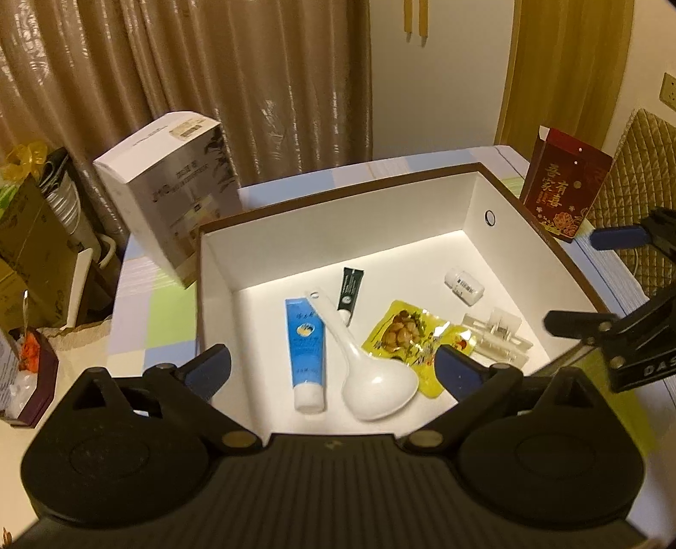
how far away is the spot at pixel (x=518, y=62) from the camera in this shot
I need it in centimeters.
45.5 cm
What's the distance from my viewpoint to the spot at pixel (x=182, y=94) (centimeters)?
101.8 cm
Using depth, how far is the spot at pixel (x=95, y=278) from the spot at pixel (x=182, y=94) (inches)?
32.3 in
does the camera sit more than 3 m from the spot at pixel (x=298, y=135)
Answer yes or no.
no
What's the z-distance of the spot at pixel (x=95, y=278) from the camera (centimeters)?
102.0 cm
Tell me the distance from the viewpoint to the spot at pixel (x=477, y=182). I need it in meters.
0.368 m
